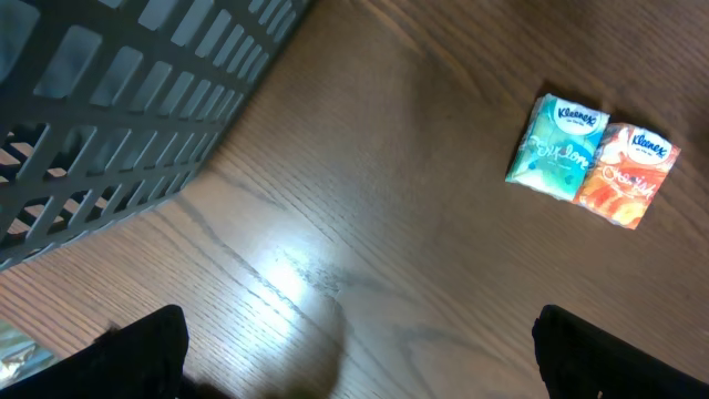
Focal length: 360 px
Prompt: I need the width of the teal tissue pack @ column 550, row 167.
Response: 0.053 metres

